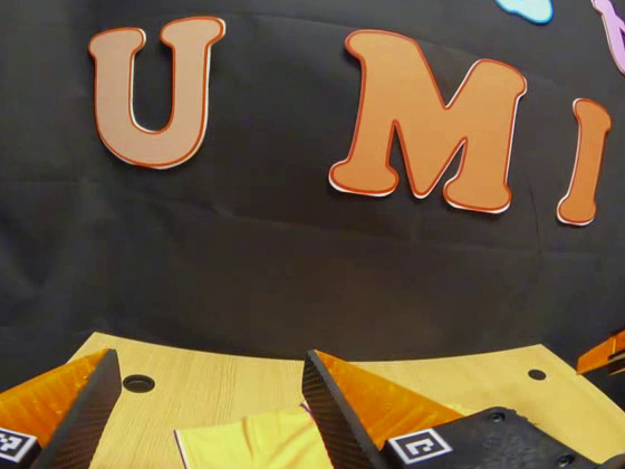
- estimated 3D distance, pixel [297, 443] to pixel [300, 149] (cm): 50.7
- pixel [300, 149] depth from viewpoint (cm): 56.2
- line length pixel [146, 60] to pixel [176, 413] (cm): 65.2
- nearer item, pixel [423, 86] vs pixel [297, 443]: pixel [297, 443]
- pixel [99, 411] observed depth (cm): 10.1
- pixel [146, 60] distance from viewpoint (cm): 49.3
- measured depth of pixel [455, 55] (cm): 50.5
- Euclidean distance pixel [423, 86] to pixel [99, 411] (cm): 60.5
